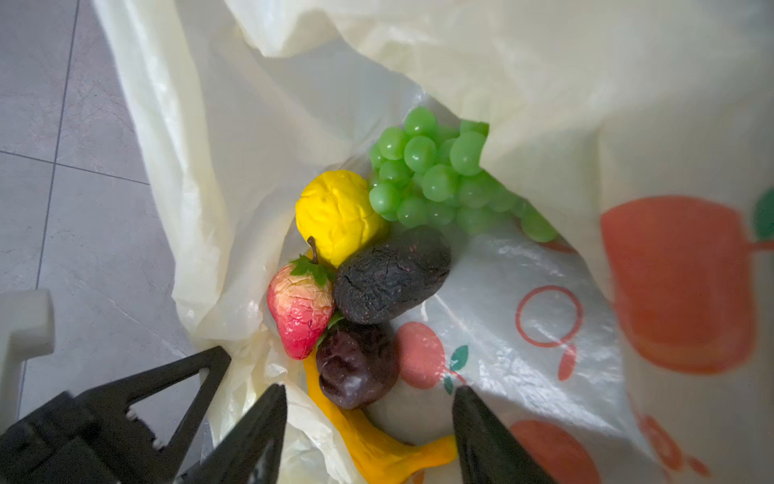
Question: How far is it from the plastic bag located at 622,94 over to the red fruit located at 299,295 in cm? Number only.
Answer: 17

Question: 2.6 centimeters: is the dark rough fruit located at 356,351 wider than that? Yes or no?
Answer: Yes

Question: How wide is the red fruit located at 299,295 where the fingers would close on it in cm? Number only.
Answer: 4

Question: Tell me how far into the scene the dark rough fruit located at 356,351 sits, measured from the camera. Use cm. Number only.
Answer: 18

